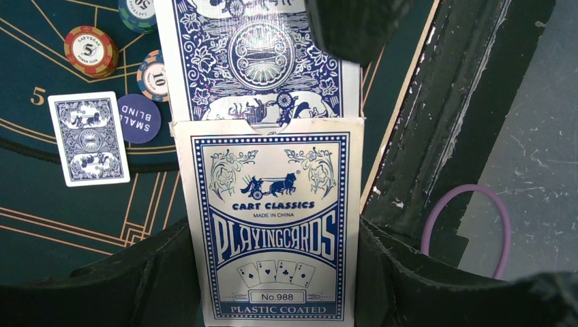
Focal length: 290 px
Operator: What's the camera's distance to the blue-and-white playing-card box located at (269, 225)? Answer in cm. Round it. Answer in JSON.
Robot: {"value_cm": 11}
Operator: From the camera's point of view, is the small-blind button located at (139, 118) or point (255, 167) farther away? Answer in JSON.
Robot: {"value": "small-blind button located at (139, 118)"}
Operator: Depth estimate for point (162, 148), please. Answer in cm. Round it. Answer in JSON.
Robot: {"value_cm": 29}
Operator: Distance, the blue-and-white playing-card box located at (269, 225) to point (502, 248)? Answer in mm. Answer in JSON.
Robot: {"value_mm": 347}
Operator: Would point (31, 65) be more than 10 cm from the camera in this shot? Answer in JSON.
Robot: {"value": true}
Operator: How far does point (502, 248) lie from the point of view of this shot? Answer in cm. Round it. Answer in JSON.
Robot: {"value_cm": 34}
